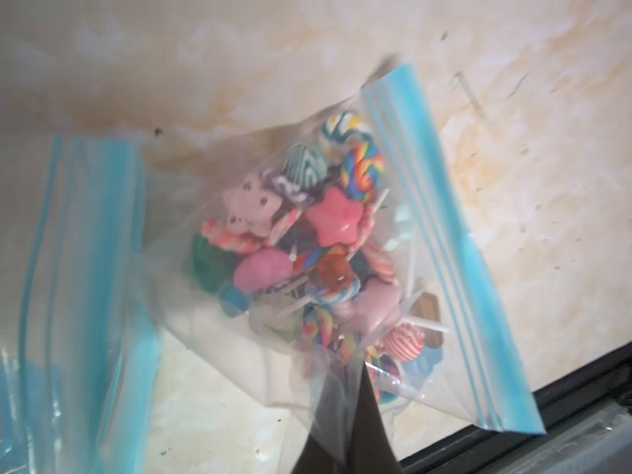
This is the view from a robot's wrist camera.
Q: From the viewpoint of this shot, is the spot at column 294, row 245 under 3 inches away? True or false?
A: False.
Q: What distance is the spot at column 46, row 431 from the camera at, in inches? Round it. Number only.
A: 5
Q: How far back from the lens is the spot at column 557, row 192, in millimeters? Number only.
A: 160
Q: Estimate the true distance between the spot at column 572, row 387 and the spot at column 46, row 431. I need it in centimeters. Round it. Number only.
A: 35
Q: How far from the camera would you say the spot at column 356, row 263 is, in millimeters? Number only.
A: 119
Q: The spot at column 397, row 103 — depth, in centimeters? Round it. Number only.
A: 12
